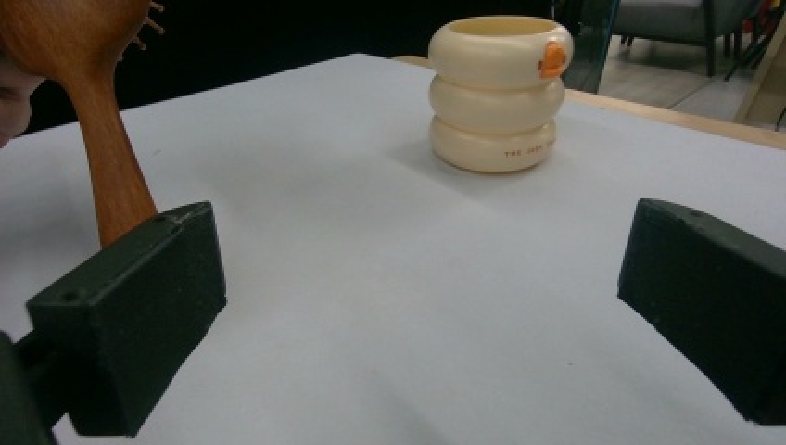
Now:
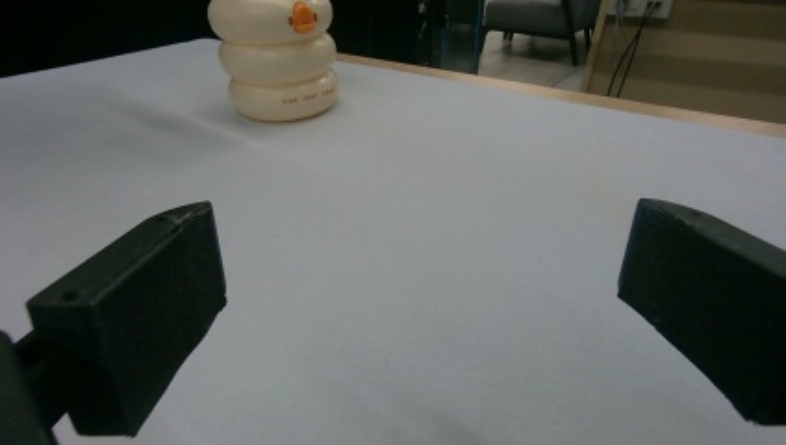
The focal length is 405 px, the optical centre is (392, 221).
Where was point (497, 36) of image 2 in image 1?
[616, 40]
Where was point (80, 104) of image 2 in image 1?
[263, 130]
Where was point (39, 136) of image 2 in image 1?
[237, 169]
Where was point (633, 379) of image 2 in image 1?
out of view
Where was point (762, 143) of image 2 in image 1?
out of view
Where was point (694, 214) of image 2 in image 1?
on the gripper
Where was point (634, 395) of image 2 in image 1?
out of view
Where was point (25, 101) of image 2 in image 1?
[211, 122]
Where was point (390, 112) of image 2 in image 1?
[617, 170]
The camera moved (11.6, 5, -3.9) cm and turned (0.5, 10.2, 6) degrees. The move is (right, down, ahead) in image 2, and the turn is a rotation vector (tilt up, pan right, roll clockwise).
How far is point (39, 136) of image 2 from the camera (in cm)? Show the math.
Same point in image 1: (237, 169)
Lens distortion: small
With the camera's turn undone = (237, 169) rotated by (-0.5, -10.2, -6) degrees = (143, 190)
Parallax in x = 143 − 39 = 104 px
Pixels from centre = 143 − 392 = -249 px
Depth = (focal length × move right − pixels from centre × move ahead) / parallax = (405 × 11.6 − (-249) × (-3.9)) / 104 = (4698 − 971.1) / 104 = 3726.9 / 104 = 35.8 cm
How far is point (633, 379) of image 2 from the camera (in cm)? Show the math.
Same point in image 1: out of view, so can't triangulate
Depth ≈ 15.0 cm
